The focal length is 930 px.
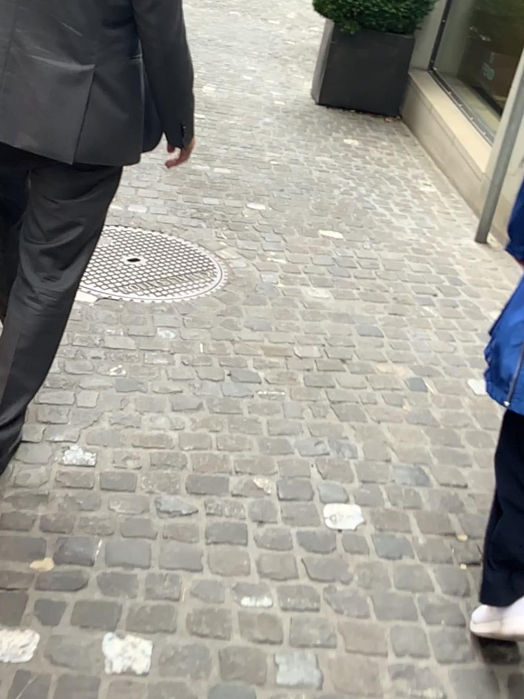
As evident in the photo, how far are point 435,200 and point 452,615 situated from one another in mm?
3115

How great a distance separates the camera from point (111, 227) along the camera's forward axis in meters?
3.79

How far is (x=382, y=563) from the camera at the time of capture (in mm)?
2148

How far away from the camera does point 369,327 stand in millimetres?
3271

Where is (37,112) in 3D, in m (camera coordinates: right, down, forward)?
(-0.48, -0.50, 1.93)

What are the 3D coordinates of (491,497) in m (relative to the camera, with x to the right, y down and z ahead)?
(0.47, 0.30, 1.91)

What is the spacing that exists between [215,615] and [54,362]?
1.07 m

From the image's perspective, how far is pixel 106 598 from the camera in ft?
6.32

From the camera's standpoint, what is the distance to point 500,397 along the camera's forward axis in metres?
1.82

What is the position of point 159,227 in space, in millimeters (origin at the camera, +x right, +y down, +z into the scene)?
(-432, -517, 3881)

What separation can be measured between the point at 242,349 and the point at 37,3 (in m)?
1.39

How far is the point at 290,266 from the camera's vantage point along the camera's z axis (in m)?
3.69

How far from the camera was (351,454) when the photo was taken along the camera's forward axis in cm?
253

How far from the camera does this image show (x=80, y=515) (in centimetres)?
215

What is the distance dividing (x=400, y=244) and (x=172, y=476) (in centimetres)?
212

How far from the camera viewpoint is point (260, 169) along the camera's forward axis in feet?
15.8
